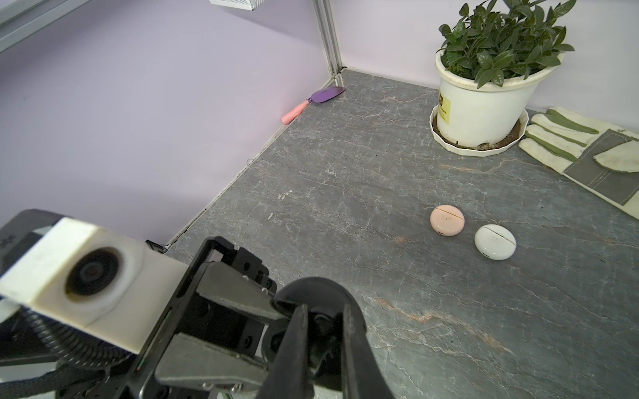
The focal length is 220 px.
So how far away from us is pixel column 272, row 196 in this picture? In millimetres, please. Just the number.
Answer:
523
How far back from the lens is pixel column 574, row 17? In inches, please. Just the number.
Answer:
13.9
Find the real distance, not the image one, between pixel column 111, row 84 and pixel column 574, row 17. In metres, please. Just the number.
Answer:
0.775
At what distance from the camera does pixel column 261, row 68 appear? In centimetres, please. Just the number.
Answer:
57.9
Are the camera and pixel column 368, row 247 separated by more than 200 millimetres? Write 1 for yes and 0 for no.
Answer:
1
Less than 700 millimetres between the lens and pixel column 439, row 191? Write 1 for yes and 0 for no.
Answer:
1
